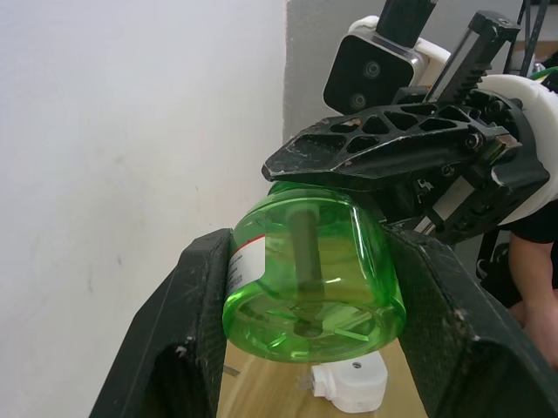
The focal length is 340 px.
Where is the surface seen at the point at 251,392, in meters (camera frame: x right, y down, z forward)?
(-0.026, 0.181, 0.337)

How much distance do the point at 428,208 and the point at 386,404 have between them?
0.890ft

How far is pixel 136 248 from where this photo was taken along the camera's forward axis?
0.262 meters

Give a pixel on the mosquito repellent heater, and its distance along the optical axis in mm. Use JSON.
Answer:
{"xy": [348, 387], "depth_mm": 311}

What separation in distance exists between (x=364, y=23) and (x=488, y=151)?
0.084 m

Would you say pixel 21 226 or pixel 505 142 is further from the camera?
pixel 21 226

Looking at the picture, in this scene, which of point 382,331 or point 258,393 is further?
point 258,393

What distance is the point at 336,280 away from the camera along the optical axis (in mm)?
71

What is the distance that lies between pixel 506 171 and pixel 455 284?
0.224ft

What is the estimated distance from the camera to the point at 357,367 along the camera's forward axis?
0.327 meters

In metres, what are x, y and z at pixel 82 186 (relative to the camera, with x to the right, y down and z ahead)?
(-0.118, -0.013, 0.208)

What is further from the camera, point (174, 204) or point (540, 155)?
point (174, 204)

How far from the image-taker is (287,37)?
0.586m

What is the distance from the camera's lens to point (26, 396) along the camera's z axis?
184 millimetres

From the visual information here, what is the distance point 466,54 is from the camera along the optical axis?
117 mm

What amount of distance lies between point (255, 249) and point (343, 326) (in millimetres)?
27

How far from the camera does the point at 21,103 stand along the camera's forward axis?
167mm

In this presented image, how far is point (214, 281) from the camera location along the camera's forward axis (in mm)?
72
